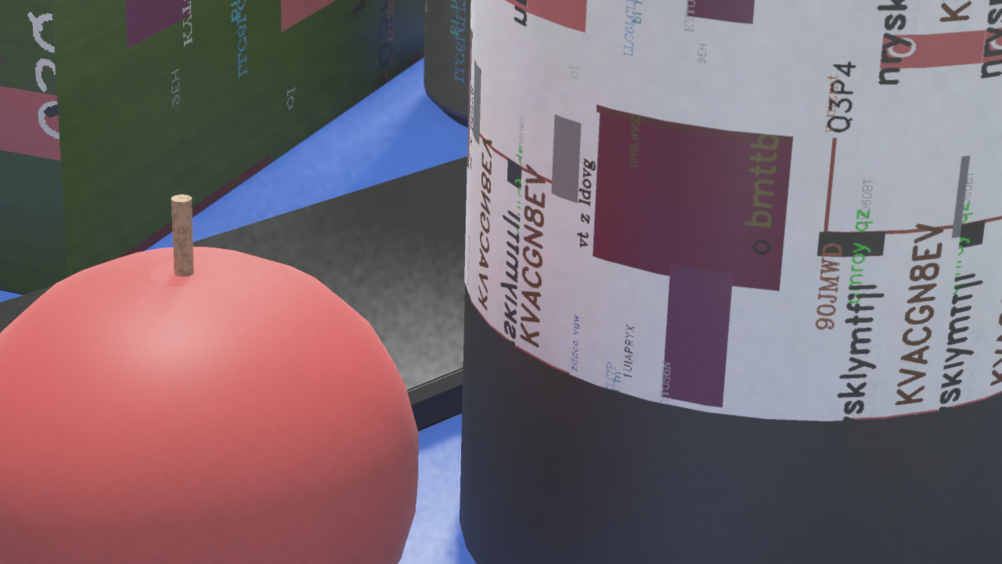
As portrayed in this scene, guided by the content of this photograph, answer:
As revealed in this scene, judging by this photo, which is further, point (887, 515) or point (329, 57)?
point (329, 57)

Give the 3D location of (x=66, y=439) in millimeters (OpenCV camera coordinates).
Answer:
(-52, 19, 253)

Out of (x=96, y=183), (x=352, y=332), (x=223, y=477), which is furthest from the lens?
(x=96, y=183)

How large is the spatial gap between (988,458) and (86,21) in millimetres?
183

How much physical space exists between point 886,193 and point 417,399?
110 millimetres

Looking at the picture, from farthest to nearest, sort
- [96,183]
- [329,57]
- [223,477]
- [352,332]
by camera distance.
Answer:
[329,57]
[96,183]
[352,332]
[223,477]

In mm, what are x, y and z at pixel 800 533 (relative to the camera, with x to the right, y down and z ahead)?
(39, 33, 277)

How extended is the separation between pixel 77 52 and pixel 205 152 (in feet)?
0.185

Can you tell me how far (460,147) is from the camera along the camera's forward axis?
1.558 ft

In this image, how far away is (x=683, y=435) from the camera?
0.274 metres

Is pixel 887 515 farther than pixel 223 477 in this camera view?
Yes

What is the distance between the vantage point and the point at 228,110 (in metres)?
0.437

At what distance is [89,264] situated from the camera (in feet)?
1.297

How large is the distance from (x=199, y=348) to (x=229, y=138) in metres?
0.188

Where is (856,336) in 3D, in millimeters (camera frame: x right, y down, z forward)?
(45, 7, 266)

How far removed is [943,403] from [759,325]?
0.092 feet

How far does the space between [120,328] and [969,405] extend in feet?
0.359

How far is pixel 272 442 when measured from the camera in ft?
0.833

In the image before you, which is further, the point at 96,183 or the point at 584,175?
the point at 96,183

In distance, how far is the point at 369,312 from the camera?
0.373 metres

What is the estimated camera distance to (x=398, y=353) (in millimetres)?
358

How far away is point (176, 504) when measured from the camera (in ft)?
0.820

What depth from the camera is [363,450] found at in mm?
262
